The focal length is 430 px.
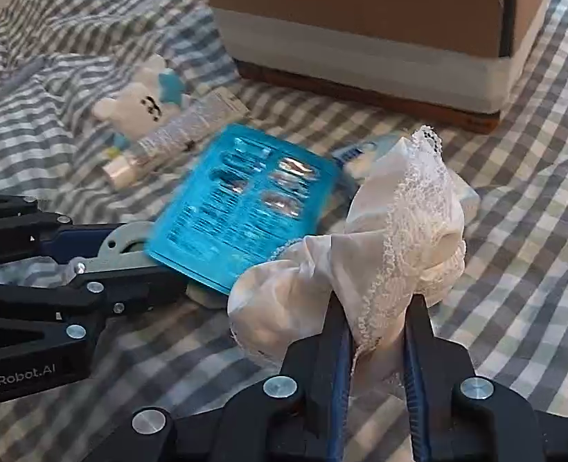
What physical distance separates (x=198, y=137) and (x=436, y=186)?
0.213 m

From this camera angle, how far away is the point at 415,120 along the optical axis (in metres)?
0.255

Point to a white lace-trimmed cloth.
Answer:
[397, 229]

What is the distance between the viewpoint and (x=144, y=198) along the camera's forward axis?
253mm

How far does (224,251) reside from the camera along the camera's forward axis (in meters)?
0.188

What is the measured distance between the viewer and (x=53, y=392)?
0.612 ft

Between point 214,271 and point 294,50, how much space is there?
0.160 m

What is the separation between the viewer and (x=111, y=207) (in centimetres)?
24.9

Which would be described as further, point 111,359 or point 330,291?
point 111,359

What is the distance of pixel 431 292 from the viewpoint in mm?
108

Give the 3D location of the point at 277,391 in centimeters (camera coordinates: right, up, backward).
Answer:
(-0.2, -3.1, -7.9)

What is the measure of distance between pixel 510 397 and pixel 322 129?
0.223m

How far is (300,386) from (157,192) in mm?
200

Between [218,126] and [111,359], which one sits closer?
[111,359]

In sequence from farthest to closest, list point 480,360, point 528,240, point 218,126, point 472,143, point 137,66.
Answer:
point 137,66 > point 218,126 > point 472,143 > point 528,240 > point 480,360

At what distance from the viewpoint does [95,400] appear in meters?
0.178

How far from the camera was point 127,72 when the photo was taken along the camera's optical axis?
34.4cm

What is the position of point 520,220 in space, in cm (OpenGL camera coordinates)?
(11.8, 0.4, -19.1)
